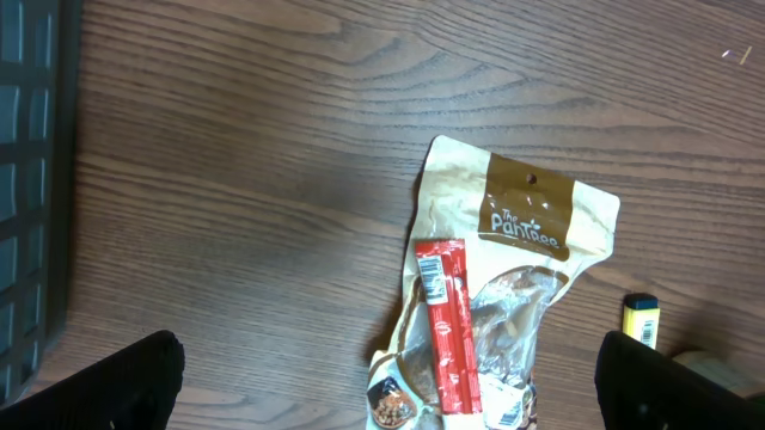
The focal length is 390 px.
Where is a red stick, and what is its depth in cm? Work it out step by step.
Position in the image: (448, 323)
Edge pixels: (432, 328), (471, 324)
Size in pixels = √((471 − 432)² + (328 − 324)²) = 39 px
Actual size ≈ 2.7 cm
Depth = focal length × actual size ÷ size in pixels = 390 × 2.7 ÷ 39 = 27.0 cm
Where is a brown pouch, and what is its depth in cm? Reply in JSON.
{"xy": [525, 221], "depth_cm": 27.0}
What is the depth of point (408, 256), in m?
0.286
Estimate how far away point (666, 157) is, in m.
0.294
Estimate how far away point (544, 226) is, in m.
0.273
